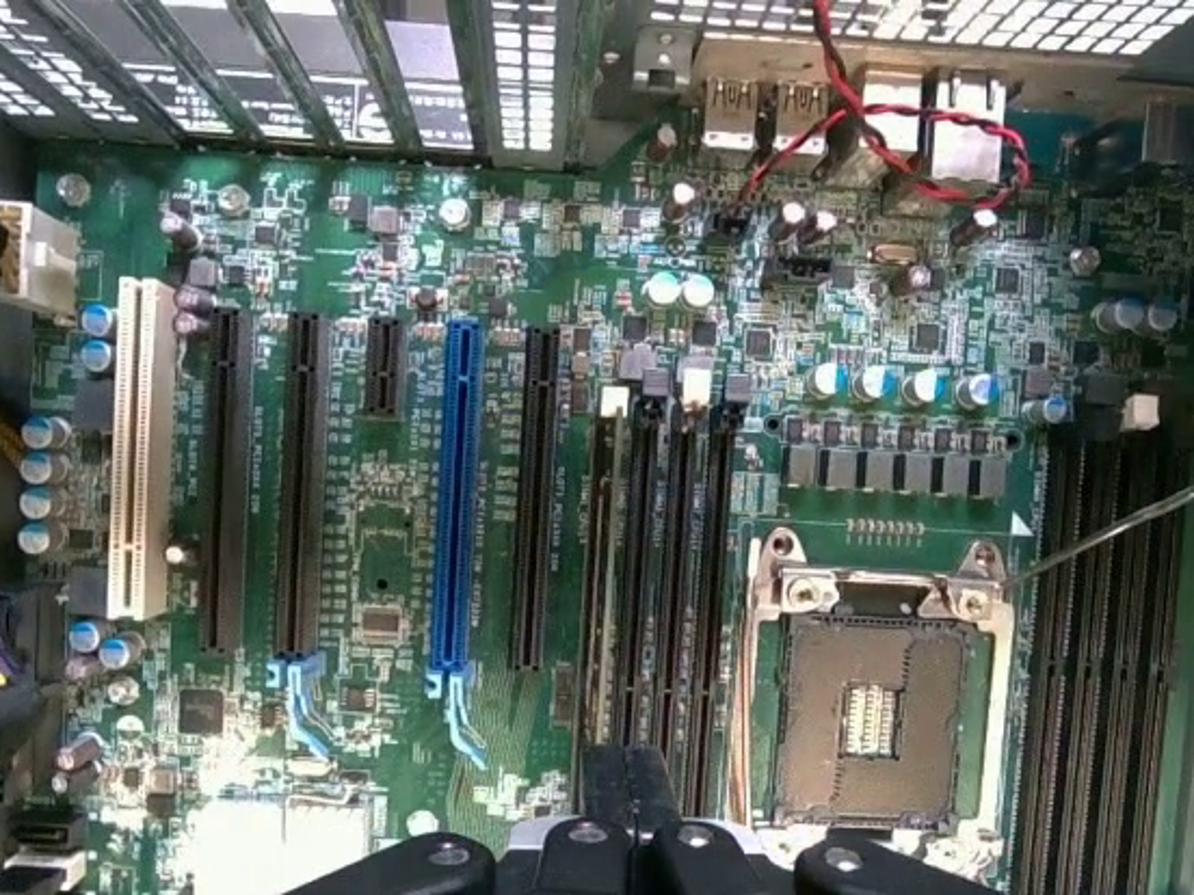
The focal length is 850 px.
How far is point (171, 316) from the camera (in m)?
0.214
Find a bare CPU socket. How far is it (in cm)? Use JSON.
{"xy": [879, 714], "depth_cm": 23.2}
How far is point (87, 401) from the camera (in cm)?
21.8
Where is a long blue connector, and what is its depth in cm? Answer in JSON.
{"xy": [459, 498], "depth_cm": 22.3}
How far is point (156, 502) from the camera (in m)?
0.215
